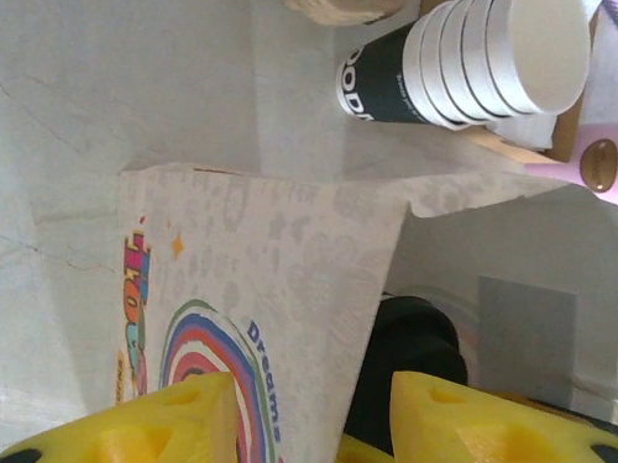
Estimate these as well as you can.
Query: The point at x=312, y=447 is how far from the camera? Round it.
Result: The camera is 12 centimetres from the point at x=312, y=447.
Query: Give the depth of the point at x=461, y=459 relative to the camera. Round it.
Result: I'd estimate 6 centimetres.
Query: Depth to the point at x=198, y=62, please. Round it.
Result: Around 35 centimetres.
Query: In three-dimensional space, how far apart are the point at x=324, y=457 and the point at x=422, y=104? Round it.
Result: Looks like 28 centimetres.
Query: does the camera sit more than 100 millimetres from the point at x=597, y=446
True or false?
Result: false
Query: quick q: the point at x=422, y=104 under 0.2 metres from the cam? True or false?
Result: false
